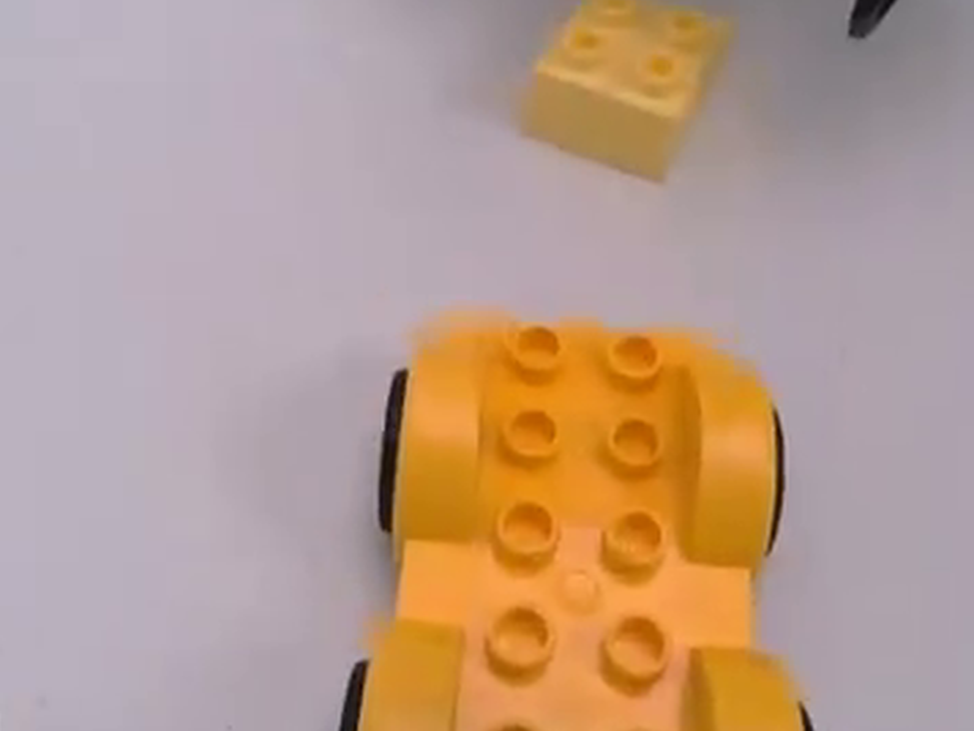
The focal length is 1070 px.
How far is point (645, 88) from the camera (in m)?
0.218
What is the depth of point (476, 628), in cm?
14.8
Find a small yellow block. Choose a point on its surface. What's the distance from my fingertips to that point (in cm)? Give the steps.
Where the fingertips would meet: at (500, 697), depth ~ 9.5 cm
Small yellow block: at (620, 80), depth ~ 22.1 cm
Forward = object depth - fingertip depth = 22.1 - 9.5 = 12.6 cm
Right of the fingertips ~ 2.6 cm
Down from the fingertips ~ -8.2 cm
Distance = sqrt(forward**2 + right**2 + down**2) = sqrt(12.6**2 + 2.6**2 + (-8.2)**2) = 15.3 cm
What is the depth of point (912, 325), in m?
0.212
